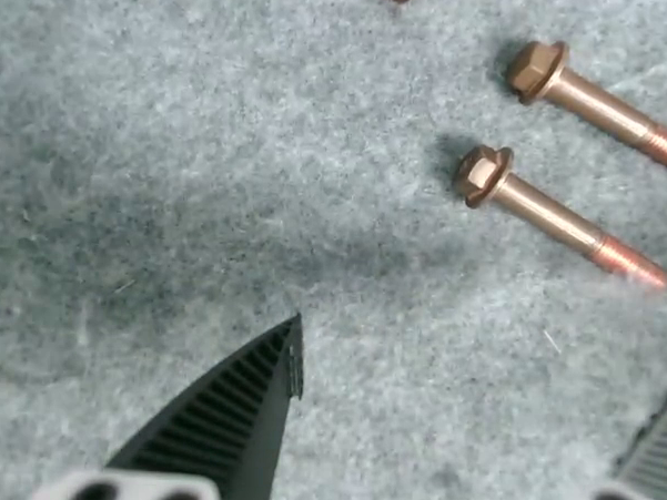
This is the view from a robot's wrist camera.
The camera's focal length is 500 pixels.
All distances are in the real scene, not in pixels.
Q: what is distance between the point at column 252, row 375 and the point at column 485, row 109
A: 4.4 in
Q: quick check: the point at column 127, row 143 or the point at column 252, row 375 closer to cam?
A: the point at column 252, row 375
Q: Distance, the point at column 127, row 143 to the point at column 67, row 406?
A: 3.1 in
